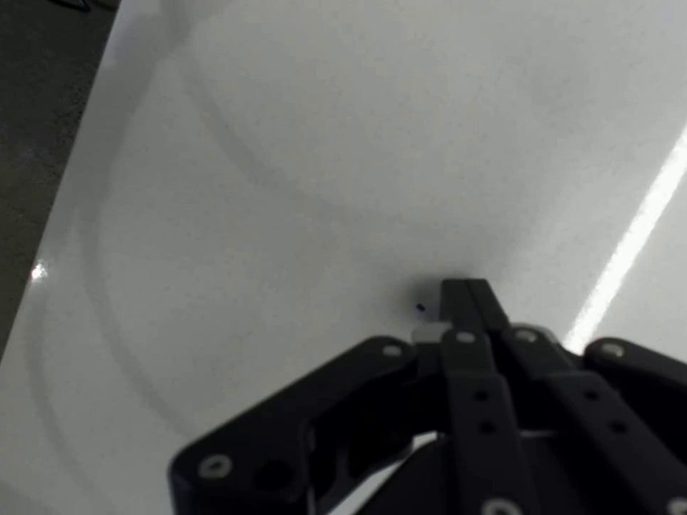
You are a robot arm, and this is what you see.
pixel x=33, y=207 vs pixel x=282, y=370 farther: Pixel x=33, y=207.
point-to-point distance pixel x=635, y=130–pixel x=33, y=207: 1184 mm.
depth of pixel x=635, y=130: 160 mm.
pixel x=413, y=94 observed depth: 161 mm.
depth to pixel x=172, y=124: 165 mm.
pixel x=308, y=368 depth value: 180 mm.
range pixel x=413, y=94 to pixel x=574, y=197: 61 mm.
